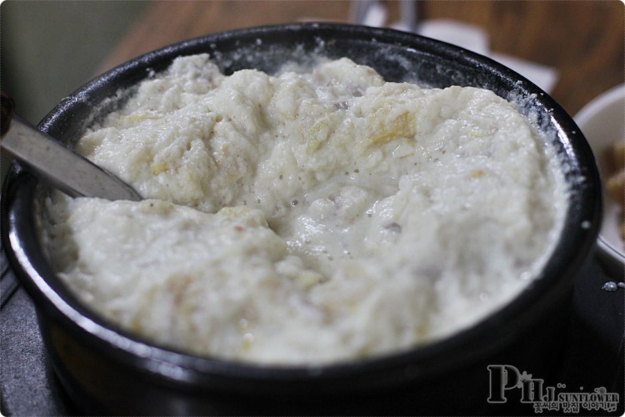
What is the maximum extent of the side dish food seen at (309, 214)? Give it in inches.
5.5

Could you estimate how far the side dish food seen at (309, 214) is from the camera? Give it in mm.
310

